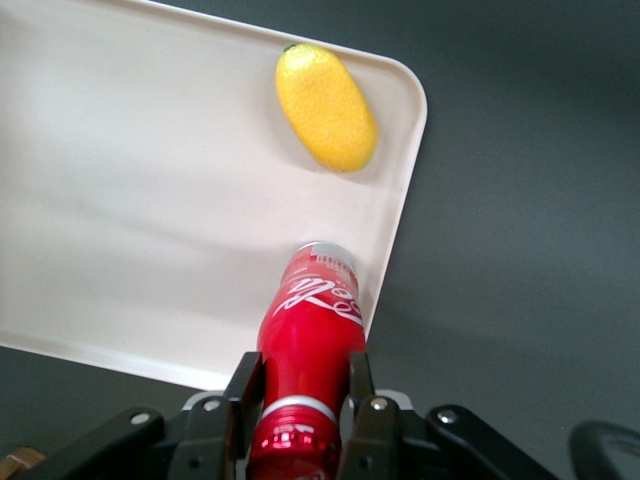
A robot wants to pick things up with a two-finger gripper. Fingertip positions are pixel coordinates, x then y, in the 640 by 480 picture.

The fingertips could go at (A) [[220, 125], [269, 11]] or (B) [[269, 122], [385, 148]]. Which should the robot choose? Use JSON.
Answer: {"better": "B", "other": "misses"}

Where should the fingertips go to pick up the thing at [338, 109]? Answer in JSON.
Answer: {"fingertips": [[281, 140], [370, 84]]}

